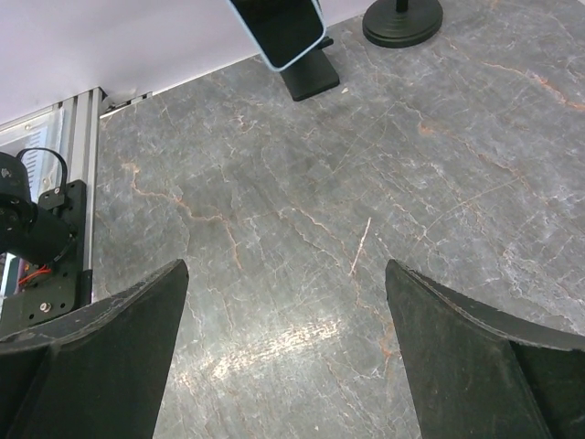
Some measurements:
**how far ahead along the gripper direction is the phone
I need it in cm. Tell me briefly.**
Around 31.0 cm forward.

